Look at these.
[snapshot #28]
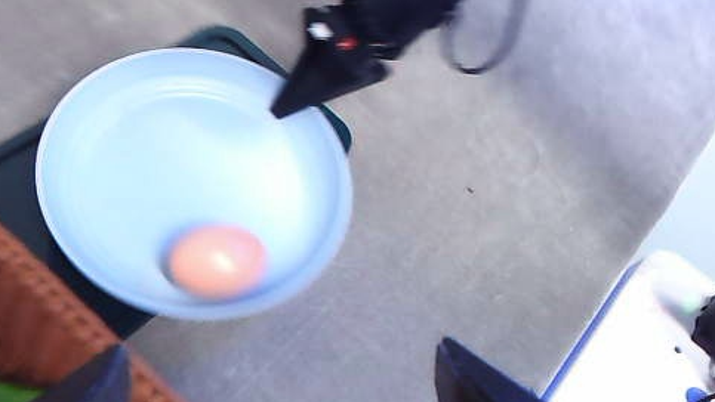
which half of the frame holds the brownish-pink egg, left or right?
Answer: left
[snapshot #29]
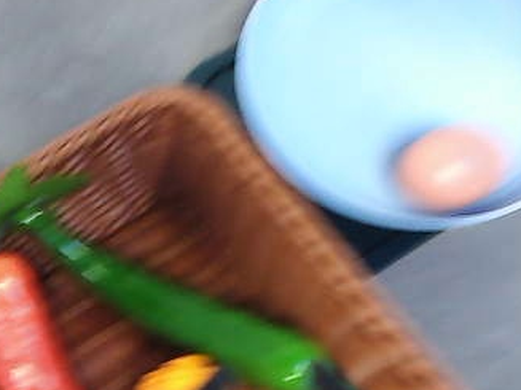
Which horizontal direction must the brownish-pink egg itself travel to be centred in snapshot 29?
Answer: left
